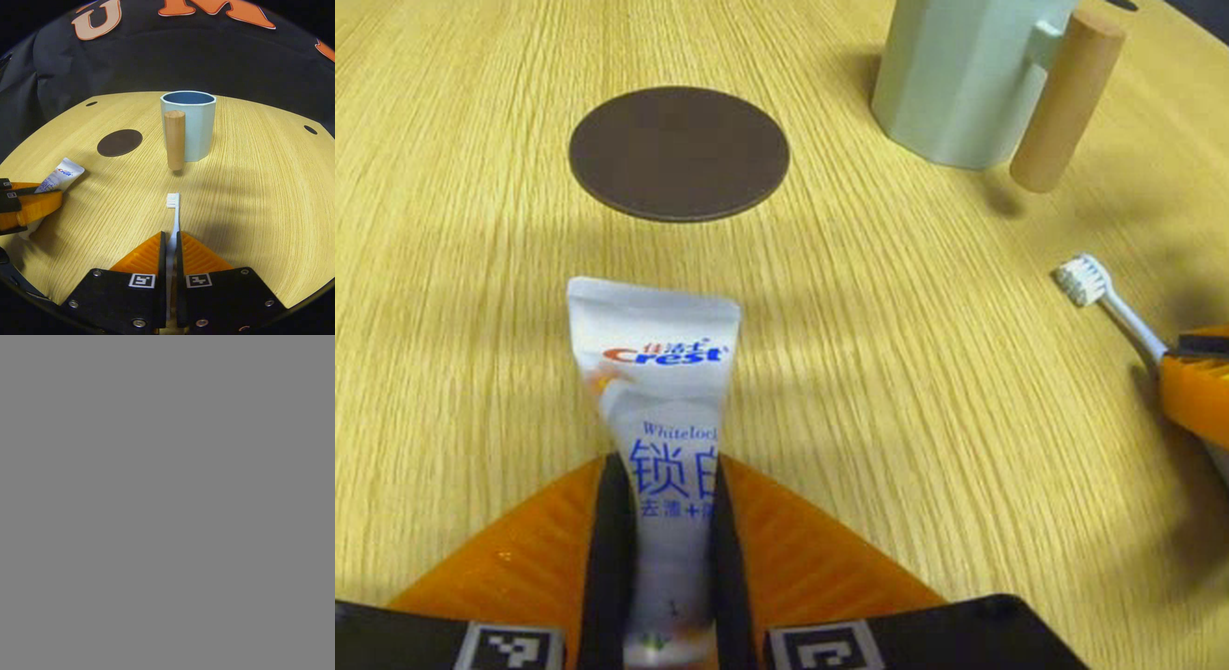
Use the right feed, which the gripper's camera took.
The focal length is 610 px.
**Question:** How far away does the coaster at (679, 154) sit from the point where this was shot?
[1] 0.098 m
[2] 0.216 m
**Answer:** 2

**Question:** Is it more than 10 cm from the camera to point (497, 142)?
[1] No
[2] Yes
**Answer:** 2

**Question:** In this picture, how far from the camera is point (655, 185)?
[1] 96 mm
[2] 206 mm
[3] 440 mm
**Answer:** 2

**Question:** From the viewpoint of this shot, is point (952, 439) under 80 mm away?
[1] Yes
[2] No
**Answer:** 2

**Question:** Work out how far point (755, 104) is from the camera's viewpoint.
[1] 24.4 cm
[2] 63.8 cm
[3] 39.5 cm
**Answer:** 1

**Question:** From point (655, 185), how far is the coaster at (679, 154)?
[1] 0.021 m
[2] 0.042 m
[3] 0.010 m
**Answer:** 1

